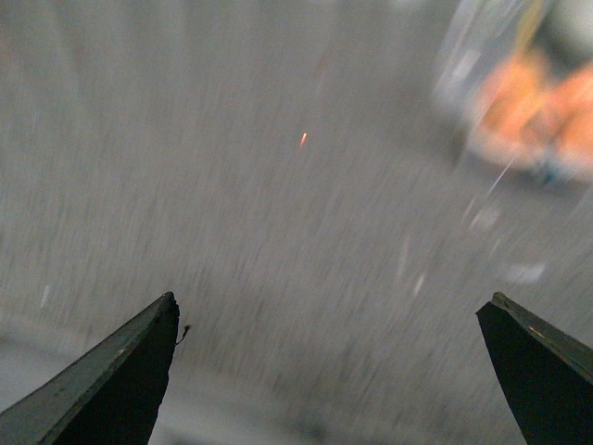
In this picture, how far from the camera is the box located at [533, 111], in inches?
About 9 in from the camera.
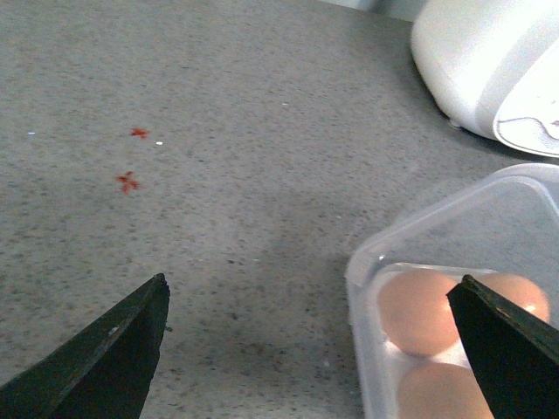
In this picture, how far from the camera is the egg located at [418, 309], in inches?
About 6 in from the camera.
